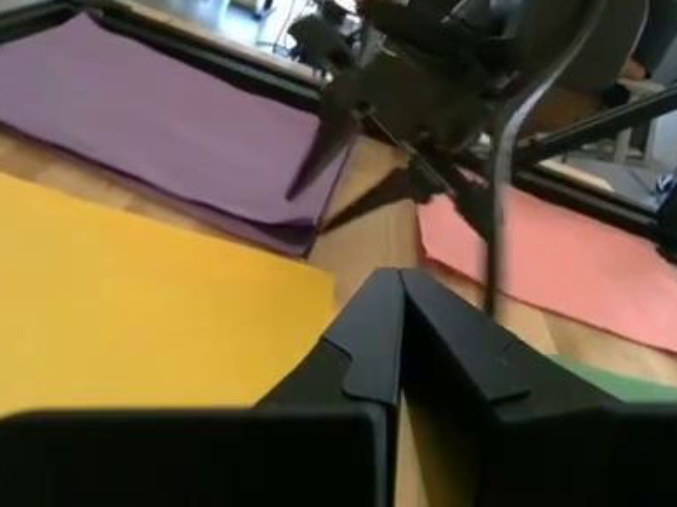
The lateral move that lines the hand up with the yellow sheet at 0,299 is 18.1 centimeters left.
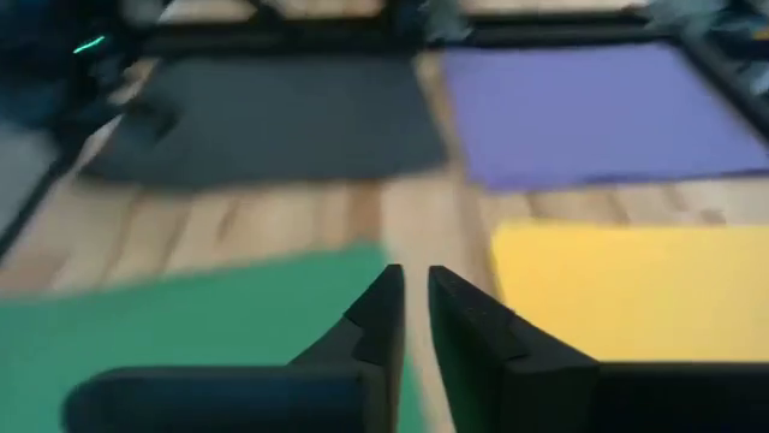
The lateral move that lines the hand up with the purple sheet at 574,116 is 20.1 centimeters right.
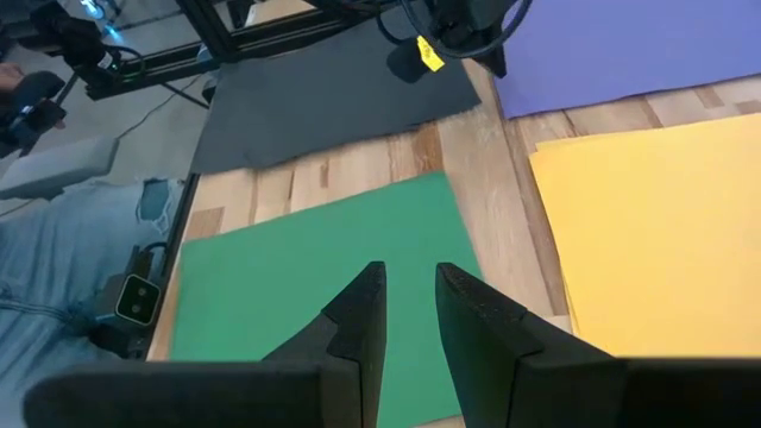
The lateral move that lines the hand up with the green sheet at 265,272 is 13.0 centimeters left.
